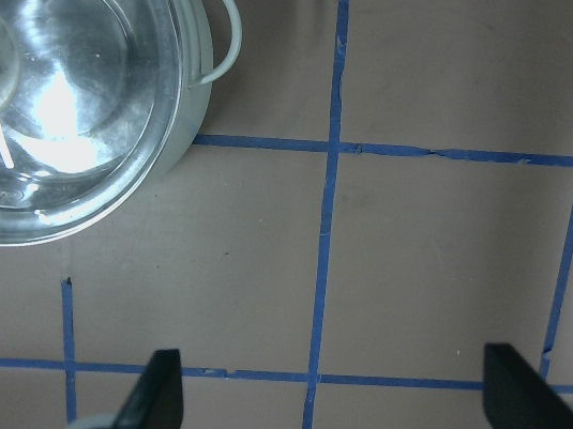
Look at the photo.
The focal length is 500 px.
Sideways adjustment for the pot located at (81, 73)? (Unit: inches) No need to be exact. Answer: 7 inches to the left
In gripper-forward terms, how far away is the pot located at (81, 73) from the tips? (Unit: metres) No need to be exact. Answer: 0.24 metres
